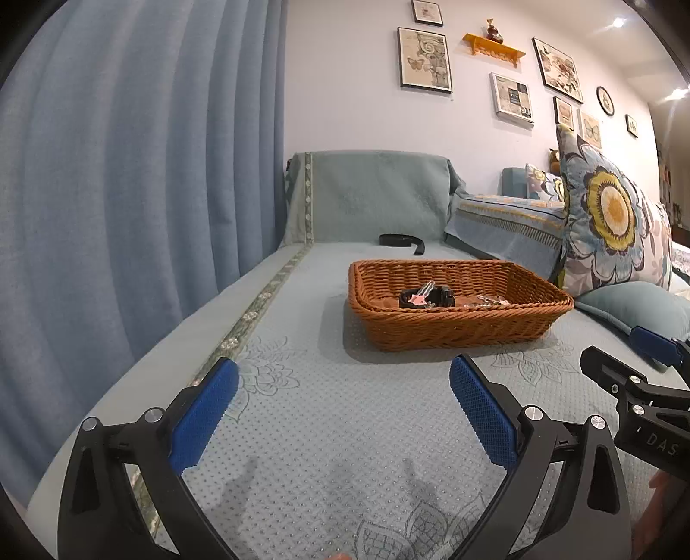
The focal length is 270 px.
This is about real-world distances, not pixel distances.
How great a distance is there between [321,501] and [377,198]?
46.24 inches

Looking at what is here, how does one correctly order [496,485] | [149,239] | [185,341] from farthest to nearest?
[149,239] > [185,341] > [496,485]

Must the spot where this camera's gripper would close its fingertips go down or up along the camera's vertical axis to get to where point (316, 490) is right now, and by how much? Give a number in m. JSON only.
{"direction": "down", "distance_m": 0.095}

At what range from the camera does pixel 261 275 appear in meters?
0.649

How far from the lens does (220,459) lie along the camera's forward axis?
14.6cm

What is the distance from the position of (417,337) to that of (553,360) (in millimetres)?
176

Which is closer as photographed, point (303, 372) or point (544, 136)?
point (303, 372)

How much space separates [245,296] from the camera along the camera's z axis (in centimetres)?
48.9

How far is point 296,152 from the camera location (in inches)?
49.69

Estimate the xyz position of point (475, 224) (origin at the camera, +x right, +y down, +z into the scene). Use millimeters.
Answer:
(503, -233, 918)

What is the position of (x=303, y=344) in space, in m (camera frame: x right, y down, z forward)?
(-0.048, 0.071, 0.305)

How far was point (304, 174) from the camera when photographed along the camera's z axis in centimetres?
116.3

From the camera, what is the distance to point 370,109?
1.188 meters

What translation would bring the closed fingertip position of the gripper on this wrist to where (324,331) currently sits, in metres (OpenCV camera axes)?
(-0.025, 0.024, 0.204)

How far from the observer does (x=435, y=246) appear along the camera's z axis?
103.9 cm

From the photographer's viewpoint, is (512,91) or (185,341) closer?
(185,341)

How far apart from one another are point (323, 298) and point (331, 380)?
0.701 ft

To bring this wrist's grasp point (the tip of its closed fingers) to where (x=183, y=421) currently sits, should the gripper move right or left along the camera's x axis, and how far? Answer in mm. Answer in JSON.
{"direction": "left", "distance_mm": 47}

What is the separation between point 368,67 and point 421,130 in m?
0.481

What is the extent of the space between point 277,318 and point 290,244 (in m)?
0.833

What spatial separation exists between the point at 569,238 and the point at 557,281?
0.106m

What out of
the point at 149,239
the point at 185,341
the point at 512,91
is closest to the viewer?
the point at 185,341

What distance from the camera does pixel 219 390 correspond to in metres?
0.086

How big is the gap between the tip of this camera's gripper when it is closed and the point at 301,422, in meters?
0.101

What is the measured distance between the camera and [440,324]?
0.252 m

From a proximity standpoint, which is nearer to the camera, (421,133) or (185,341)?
(185,341)

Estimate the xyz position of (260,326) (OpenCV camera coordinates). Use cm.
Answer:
(-11.7, 5.8, 35.3)
